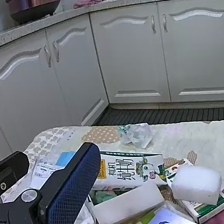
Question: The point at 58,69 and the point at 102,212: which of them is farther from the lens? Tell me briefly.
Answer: Farther: the point at 58,69

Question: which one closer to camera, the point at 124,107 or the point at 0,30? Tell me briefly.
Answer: Going with the point at 0,30.

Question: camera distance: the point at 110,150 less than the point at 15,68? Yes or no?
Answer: Yes

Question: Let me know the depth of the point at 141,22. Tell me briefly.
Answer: The camera is 1.34 m from the point at 141,22.

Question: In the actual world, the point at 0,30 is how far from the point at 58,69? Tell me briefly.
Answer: I get 0.51 m.

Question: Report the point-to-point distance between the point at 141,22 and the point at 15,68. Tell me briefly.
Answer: Around 0.79 m, point to point.

